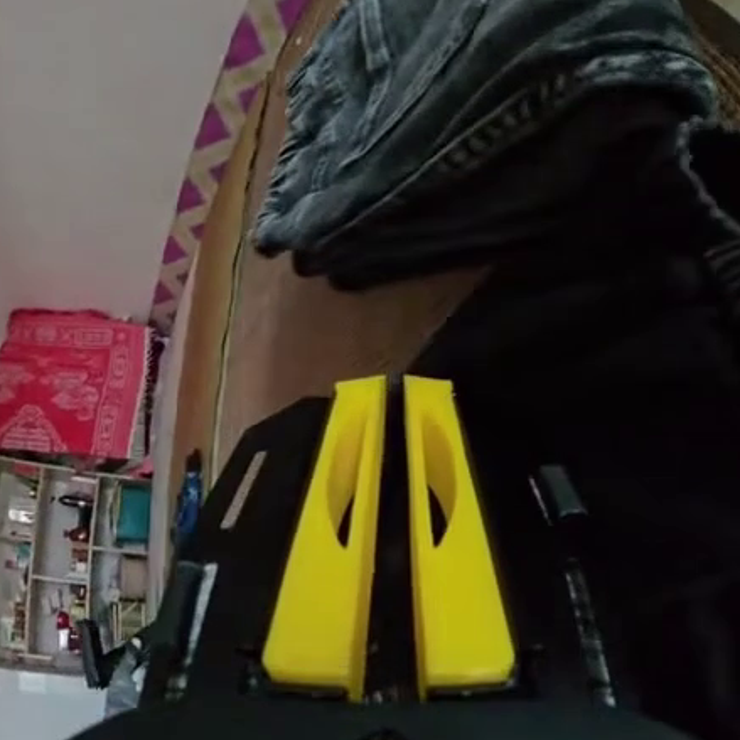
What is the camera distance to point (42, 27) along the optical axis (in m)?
1.53

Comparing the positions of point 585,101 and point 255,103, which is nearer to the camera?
point 585,101

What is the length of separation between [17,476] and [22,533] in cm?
43.2

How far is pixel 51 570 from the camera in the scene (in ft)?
9.61

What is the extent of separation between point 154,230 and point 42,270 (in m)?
0.97

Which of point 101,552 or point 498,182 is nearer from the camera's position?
point 498,182

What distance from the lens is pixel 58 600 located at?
2869 millimetres

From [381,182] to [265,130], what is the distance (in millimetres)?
1445

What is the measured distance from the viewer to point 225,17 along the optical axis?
64.23 inches

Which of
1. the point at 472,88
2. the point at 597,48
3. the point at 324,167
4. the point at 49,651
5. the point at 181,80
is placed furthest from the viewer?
the point at 49,651

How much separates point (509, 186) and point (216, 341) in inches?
49.62

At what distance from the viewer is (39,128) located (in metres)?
1.97

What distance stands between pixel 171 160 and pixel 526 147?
2.54 meters

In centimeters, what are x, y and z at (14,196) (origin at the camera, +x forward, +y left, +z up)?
(229.7, 209.1, 102.0)

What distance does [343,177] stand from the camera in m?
0.30

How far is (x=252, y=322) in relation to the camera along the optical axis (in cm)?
99.4

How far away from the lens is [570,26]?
0.14 metres

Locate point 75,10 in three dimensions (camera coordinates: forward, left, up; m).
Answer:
(1.502, 1.275, 1.524)

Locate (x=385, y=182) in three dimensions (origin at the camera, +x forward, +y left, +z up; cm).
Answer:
(25.8, -0.8, 10.4)

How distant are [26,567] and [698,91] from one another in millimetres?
4114

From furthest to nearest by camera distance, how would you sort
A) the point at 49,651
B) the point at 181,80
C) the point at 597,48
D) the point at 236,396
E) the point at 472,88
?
the point at 49,651 → the point at 181,80 → the point at 236,396 → the point at 472,88 → the point at 597,48

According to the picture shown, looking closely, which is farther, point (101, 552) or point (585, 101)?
point (101, 552)

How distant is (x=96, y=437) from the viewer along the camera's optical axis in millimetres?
3036
